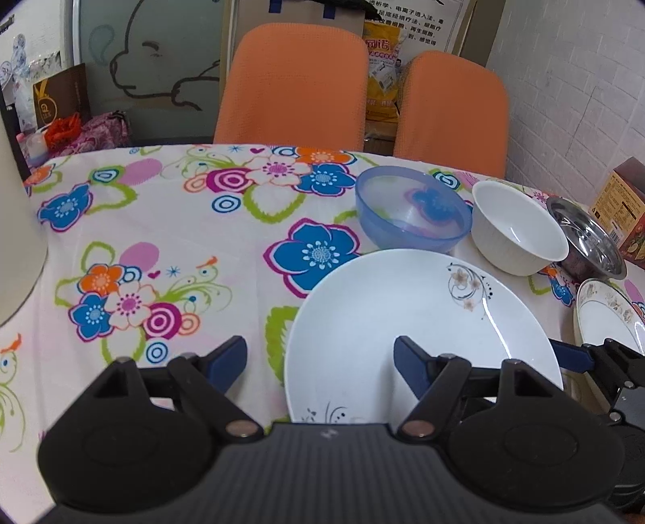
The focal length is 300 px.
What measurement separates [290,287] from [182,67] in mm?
1292

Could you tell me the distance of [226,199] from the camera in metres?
0.262

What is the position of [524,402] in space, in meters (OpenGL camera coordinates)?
(0.051, -0.036, -0.062)

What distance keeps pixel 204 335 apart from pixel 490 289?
200 mm

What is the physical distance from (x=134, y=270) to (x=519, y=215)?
37.3 cm

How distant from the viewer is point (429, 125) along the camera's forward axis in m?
0.723

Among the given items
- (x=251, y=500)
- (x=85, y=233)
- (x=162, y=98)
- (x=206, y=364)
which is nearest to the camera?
(x=251, y=500)

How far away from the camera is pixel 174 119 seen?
1114 millimetres

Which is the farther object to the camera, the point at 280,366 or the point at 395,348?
the point at 280,366

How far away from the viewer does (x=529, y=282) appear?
0.253m

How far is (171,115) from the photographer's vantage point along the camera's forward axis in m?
1.095

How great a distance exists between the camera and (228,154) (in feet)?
1.044

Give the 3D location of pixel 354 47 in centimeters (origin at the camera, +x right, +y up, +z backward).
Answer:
(5.3, 53.7, -58.7)

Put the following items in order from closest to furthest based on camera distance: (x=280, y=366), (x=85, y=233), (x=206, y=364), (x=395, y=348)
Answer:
(x=206, y=364) → (x=395, y=348) → (x=280, y=366) → (x=85, y=233)

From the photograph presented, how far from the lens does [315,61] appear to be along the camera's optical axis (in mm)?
603

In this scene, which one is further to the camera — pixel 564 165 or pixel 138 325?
pixel 564 165

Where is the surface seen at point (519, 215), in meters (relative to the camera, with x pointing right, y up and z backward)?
(0.206, 0.059, -0.284)

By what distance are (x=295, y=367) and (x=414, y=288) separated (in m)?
0.103

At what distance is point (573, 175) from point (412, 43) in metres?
0.802

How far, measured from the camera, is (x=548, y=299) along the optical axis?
242 mm

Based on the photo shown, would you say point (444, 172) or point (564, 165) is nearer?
point (444, 172)

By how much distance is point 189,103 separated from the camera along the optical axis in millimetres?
1077

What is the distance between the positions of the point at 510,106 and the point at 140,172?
3.914 feet
